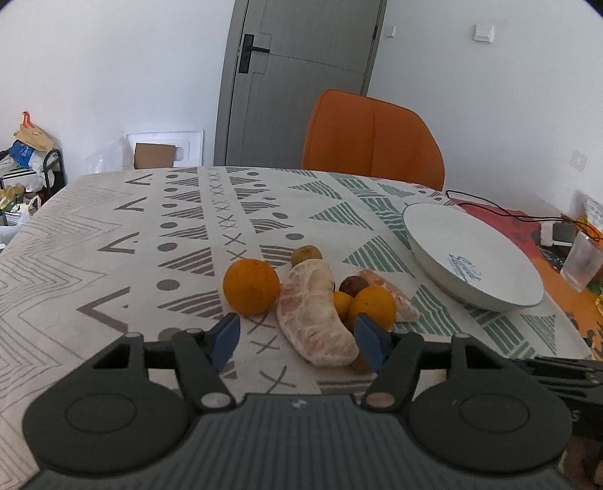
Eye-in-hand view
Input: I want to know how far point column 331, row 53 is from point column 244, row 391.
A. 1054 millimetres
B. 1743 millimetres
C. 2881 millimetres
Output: B
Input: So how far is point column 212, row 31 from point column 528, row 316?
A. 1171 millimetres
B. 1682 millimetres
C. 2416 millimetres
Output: B
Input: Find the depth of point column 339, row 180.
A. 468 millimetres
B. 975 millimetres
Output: A
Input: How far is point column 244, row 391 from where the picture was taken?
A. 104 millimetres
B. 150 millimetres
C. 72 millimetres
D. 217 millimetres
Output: B
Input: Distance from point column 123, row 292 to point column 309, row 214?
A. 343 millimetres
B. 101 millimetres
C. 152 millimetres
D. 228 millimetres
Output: D
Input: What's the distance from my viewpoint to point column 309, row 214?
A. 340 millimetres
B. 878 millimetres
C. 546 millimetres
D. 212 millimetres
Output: A
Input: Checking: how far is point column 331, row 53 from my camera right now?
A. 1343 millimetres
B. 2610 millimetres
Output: A
